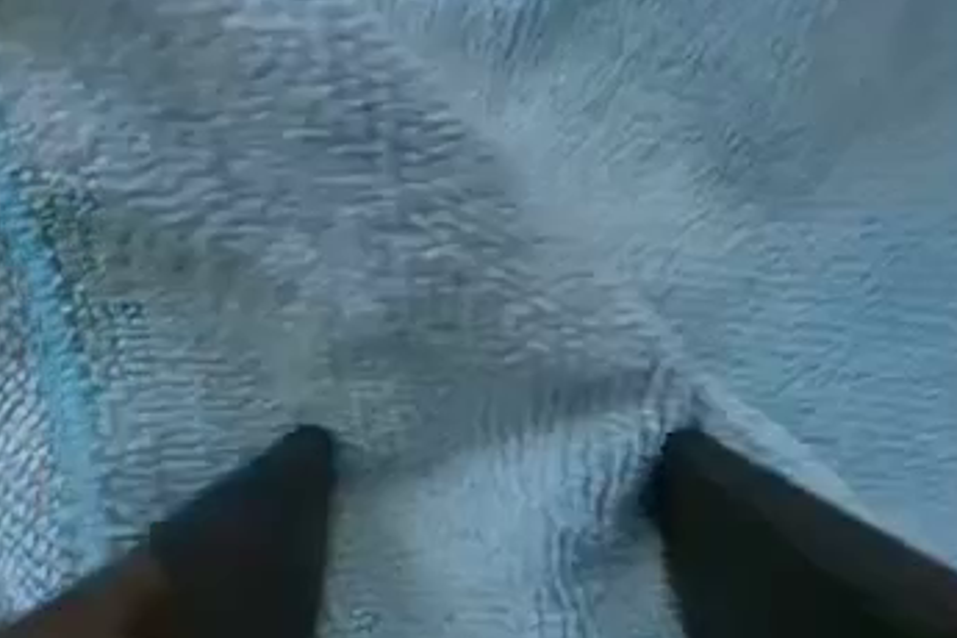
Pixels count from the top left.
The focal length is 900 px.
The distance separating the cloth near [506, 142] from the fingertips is 1.6in.
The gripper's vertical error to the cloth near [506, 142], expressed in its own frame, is 1.5in up.
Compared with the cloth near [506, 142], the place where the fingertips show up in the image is lower.
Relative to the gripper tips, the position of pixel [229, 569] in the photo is lower.
